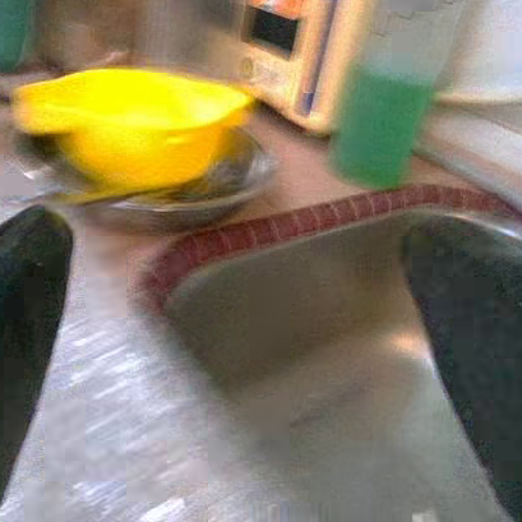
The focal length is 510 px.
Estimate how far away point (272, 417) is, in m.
0.373
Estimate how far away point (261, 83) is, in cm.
45.4
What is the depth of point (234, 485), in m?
0.145
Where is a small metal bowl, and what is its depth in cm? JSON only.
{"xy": [149, 212], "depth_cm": 27.2}
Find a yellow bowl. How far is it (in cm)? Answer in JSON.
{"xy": [133, 126], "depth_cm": 27.2}
